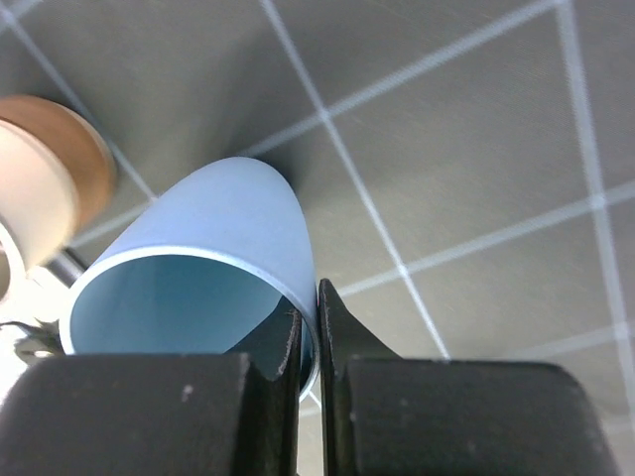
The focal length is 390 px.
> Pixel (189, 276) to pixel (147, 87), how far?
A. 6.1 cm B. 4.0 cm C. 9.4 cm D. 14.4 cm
C
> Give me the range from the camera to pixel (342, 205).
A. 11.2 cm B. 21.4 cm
B
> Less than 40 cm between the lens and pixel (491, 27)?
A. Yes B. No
A
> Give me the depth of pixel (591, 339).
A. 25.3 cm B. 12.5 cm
A
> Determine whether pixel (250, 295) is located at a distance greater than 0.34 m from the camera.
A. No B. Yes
A
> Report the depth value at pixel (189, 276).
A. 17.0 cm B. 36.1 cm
A
